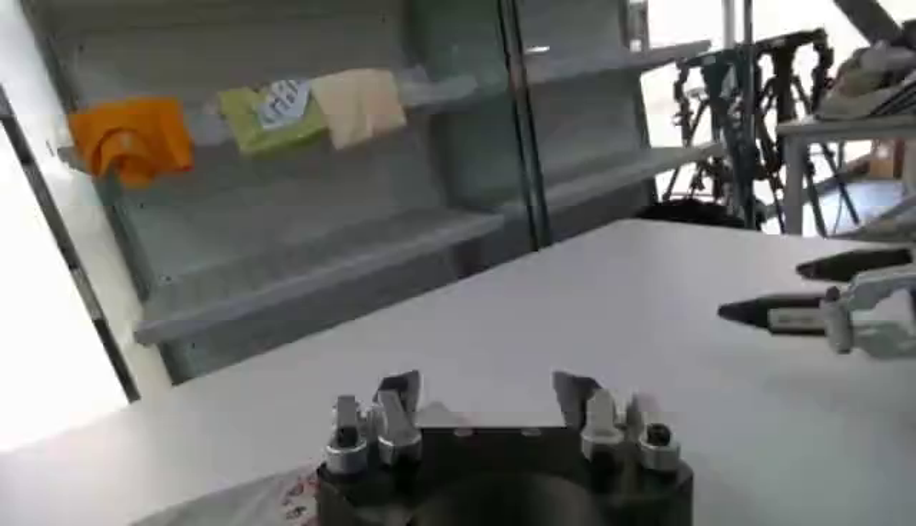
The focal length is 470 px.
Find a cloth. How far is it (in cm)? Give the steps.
Location: (132, 139)
Edges: (121, 102), (145, 184)
Apparent size = sqrt((145 - 121)^2 + (184 - 102)^2) = 85 px
Actual size ≈ 15.3 cm
Depth = focal length * actual size / apparent size = 470 * 15.3 / 85 = 84.6 cm
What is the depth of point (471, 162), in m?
1.398
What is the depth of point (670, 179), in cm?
214.7
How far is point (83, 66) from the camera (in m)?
1.140
